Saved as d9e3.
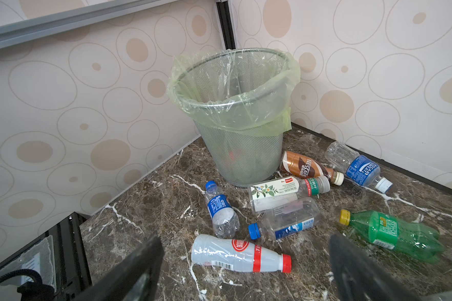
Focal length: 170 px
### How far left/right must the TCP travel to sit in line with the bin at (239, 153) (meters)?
0.009m to the left

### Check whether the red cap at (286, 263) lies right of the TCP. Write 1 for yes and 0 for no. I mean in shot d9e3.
1

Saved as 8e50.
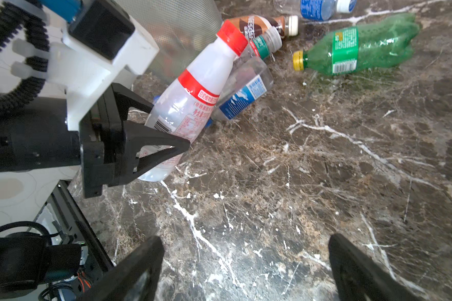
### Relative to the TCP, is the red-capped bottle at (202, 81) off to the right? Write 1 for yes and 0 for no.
0

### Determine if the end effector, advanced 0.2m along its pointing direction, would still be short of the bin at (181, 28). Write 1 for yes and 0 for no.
1

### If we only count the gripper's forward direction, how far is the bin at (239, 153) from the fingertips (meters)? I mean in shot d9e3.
0.286m

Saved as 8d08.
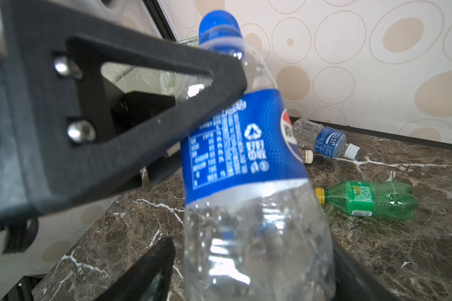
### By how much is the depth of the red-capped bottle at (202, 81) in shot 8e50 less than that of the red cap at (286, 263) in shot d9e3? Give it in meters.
0.161m

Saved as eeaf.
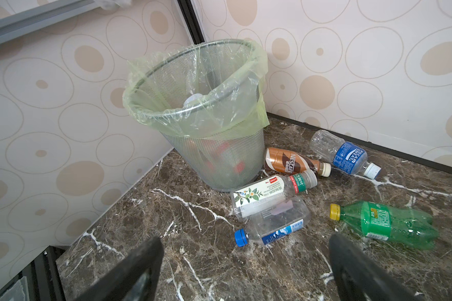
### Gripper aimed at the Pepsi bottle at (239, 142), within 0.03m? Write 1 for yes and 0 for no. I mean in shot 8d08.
0

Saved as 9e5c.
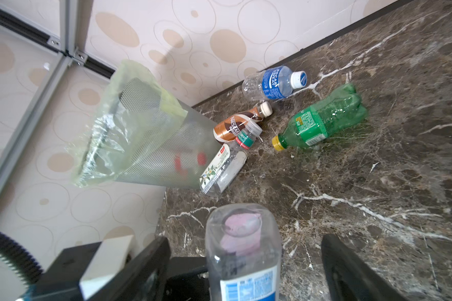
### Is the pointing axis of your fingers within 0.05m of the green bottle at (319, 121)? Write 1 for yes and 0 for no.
0

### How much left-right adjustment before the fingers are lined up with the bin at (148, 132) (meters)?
0.186m to the left

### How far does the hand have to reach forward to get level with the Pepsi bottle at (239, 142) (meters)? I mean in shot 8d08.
0.006m

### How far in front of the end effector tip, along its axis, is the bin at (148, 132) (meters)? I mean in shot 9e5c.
0.253m

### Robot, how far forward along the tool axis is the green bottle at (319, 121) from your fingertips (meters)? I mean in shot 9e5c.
0.200m

